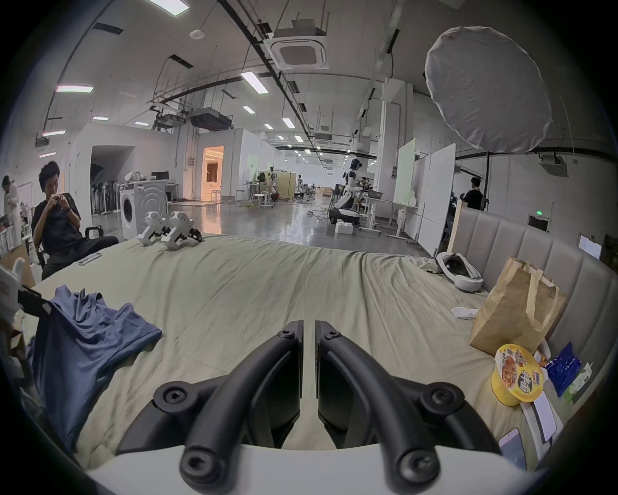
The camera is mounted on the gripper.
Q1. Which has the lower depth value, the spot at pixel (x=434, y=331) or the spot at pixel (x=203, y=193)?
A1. The spot at pixel (x=434, y=331).

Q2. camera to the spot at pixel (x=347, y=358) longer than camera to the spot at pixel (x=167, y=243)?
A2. No.

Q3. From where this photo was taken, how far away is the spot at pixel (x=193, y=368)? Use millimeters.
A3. It's about 242 mm away.

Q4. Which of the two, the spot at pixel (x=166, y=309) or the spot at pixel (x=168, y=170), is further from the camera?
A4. The farther one is the spot at pixel (x=168, y=170).

